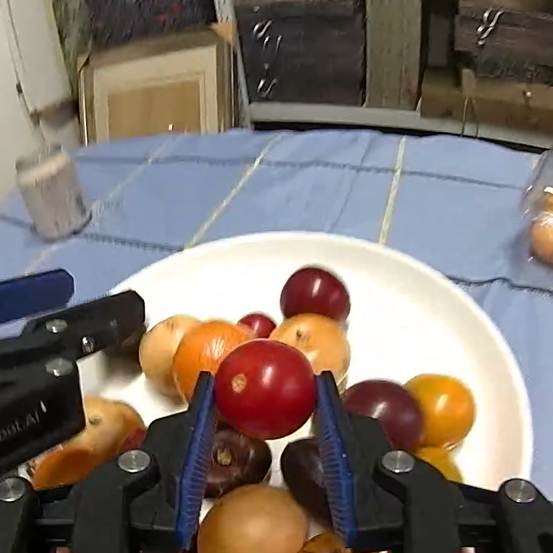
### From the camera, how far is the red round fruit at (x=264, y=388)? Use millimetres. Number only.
108

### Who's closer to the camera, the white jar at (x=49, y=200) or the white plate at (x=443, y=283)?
white plate

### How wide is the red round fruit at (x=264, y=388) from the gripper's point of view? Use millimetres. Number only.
28

